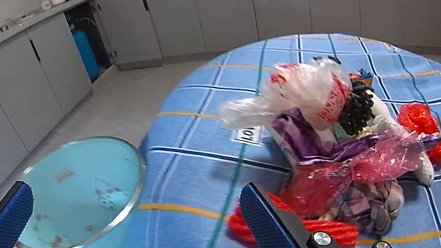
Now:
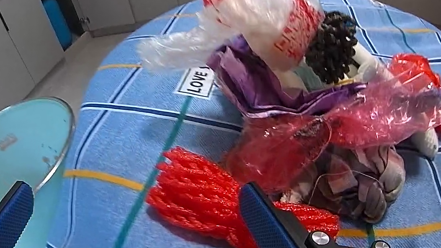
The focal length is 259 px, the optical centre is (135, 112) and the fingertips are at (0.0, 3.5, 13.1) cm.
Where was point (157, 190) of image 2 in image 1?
[235, 217]
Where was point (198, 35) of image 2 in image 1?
[265, 104]
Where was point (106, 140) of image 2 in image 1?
[182, 179]
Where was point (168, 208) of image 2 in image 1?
[245, 230]
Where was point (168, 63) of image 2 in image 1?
[240, 123]
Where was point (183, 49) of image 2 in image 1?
[254, 114]
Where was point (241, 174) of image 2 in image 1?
[292, 203]
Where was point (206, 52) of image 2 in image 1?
[271, 117]
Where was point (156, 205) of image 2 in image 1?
[234, 228]
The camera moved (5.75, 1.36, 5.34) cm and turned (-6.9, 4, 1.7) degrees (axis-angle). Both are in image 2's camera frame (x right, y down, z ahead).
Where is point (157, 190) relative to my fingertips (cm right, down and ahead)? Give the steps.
In image 1: (235, 217)
Lens distortion: too large to triangulate
Estimated depth ~ 14.9 cm
Right of the camera = (x - centre x) * depth / focal length = (157 - 135) * 14.9 / 259 = 1.3 cm
Down from the camera = (y - centre y) * depth / focal length = (190 - 112) * 14.9 / 259 = 4.5 cm
Offset = (right, down, depth) - fingertips = (1.3, 4.5, 14.9) - (0.0, 3.5, 13.1) = (1.3, 1.0, 1.8) cm
Between the fingers? maybe
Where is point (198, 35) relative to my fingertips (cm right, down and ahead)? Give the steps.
In image 1: (265, 104)
Lens distortion: too large to triangulate
Estimated depth ~ 16.1 cm
Right of the camera ~ 4.1 cm
Down from the camera ~ -5.0 cm
Offset = (right, down, depth) - fingertips = (4.1, -5.0, 16.1) - (0.0, 3.5, 13.1) = (4.1, -8.5, 3.0) cm
Between the fingers? no
